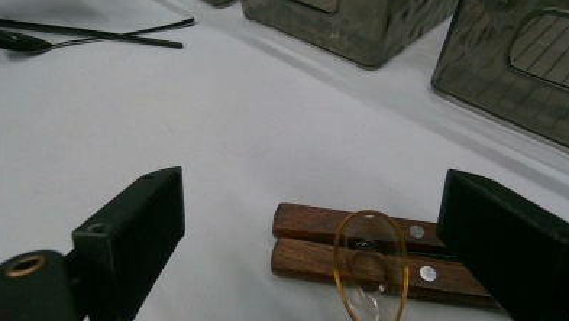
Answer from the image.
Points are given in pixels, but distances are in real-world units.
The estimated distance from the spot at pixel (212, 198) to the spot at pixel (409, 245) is 97 millimetres.
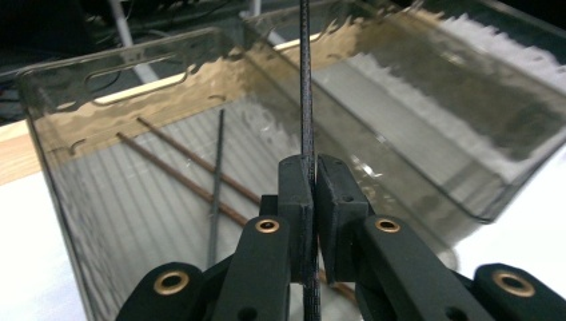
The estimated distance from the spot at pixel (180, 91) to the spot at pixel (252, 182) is 120 millimetres.
